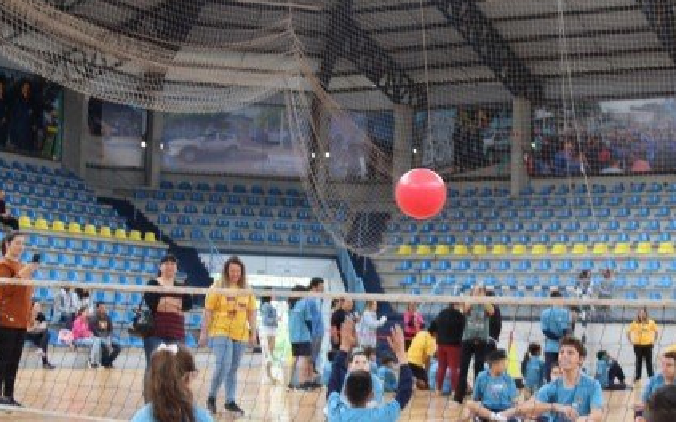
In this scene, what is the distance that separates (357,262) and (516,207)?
4528 mm

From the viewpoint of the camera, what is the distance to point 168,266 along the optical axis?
472 inches

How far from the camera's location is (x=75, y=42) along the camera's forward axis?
18021 mm

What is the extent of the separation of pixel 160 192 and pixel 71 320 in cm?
1165

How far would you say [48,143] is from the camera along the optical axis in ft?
108

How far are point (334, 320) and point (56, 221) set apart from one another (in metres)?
13.8

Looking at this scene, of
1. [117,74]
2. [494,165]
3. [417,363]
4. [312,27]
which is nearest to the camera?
[417,363]

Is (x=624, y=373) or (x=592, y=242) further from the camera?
(x=592, y=242)

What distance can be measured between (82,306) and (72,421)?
1110cm

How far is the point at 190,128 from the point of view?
34.8 metres

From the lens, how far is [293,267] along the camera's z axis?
108 feet

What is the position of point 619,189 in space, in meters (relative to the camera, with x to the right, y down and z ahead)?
(7.38, -0.57, 30.89)

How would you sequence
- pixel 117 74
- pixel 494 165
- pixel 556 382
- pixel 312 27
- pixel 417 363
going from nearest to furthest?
pixel 556 382 < pixel 417 363 < pixel 117 74 < pixel 312 27 < pixel 494 165

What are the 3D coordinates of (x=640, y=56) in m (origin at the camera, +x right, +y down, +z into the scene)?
(7.27, -3.71, 28.46)

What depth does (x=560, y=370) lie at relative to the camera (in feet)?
30.9

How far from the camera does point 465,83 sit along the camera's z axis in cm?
3115

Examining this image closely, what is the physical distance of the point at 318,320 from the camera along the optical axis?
56.8ft

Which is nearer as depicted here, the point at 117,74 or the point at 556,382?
the point at 556,382

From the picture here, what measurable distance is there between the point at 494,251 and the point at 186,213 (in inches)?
353

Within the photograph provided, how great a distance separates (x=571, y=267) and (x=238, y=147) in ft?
37.5

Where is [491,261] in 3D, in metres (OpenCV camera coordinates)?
(3.79, 1.24, 29.10)

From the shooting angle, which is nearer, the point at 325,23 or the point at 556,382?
the point at 556,382

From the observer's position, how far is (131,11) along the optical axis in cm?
2641
